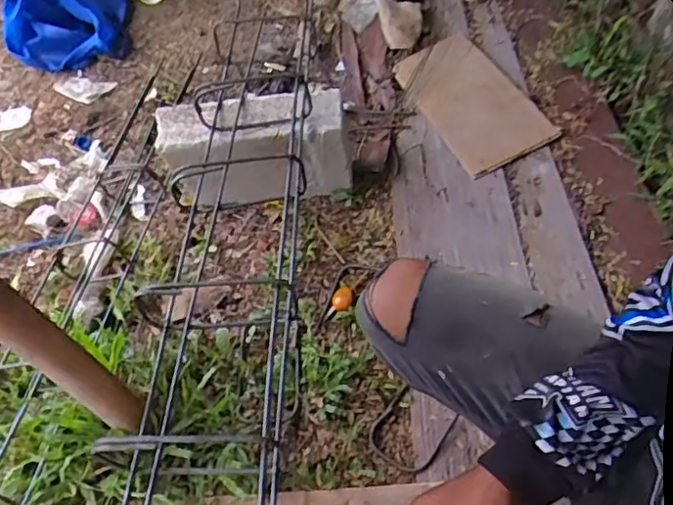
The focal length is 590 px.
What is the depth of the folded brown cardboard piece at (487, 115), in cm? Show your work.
Endpoints: (428, 47), (519, 158)
True size ~ 29.8 cm
Size in the image = sqrt((519 - 428)**2 + (158 - 47)**2) = 144 px
Depth = focal length * true size / size in the image = 590 * 29.8 / 144 = 122.1 cm
